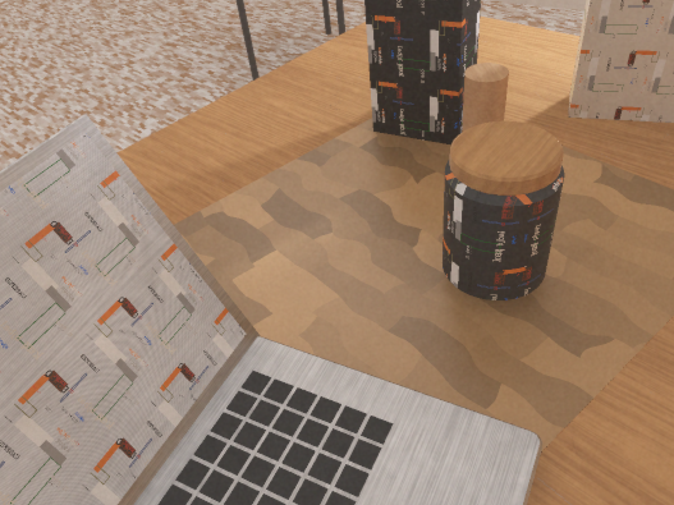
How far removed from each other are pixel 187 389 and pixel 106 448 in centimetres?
6.5

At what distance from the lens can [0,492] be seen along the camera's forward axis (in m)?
0.305

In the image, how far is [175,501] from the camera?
356 mm

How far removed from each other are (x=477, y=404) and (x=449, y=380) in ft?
0.088

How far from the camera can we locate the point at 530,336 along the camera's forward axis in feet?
1.440

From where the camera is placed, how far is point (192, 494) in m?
0.360

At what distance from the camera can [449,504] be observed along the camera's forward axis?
340 mm

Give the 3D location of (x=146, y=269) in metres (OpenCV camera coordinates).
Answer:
(-0.127, 0.011, 0.387)

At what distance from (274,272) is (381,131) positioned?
0.810ft

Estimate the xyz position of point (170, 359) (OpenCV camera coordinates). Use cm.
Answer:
(-11.3, 7.3, 39.1)

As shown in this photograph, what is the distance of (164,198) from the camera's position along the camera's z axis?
0.626 meters

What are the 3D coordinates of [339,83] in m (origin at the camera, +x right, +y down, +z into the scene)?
(0.003, -0.227, 0.784)

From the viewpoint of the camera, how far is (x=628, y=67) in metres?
0.607

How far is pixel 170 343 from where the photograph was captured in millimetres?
393

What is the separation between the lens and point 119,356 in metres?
0.365

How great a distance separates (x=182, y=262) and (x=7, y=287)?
0.115m
